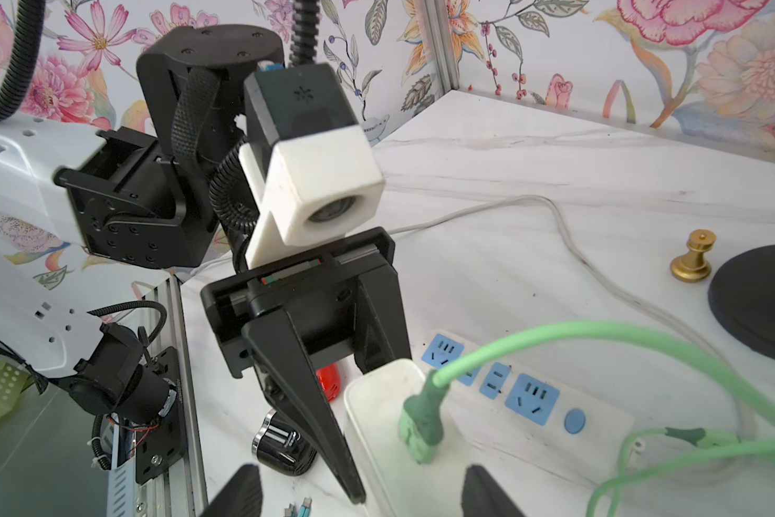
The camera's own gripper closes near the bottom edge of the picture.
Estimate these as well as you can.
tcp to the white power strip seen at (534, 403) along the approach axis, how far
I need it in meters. 0.166 m
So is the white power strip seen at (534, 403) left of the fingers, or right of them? Right
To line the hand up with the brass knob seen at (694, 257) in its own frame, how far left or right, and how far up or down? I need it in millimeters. 307 mm right / 33 mm down
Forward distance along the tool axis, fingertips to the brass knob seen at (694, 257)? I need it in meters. 0.244 m
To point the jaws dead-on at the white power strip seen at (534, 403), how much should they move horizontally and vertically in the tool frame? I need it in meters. 0.145 m right / 0.126 m down
